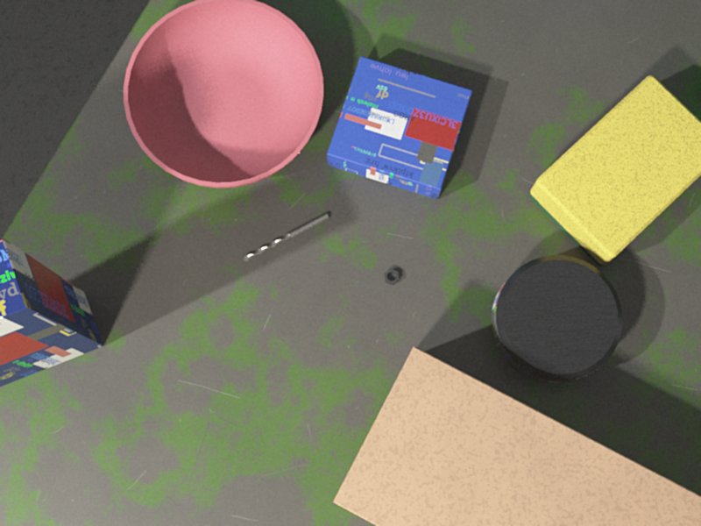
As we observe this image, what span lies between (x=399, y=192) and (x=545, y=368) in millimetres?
164

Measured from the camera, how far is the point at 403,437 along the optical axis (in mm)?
678

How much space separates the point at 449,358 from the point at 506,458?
0.335 ft

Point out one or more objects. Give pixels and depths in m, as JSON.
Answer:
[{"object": "sponge", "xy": [623, 171], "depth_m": 0.744}]

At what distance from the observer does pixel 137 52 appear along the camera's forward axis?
2.485 feet

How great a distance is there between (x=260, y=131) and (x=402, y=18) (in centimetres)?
13.5

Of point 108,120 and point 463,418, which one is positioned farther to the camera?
point 108,120

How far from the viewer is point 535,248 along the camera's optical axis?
772mm

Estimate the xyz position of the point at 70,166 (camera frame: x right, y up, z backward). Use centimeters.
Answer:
(-20.1, 7.0, -78.4)

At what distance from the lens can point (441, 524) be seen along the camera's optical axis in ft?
2.192

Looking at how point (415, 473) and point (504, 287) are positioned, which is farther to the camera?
point (504, 287)

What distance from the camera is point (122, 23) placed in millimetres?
1630

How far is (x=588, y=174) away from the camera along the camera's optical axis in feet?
2.440

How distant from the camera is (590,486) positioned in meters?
0.672

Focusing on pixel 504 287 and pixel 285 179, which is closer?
pixel 504 287

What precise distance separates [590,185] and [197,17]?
0.984ft

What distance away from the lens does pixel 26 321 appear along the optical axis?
0.609 meters

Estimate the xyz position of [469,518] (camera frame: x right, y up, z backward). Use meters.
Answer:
(0.073, -0.157, -0.669)
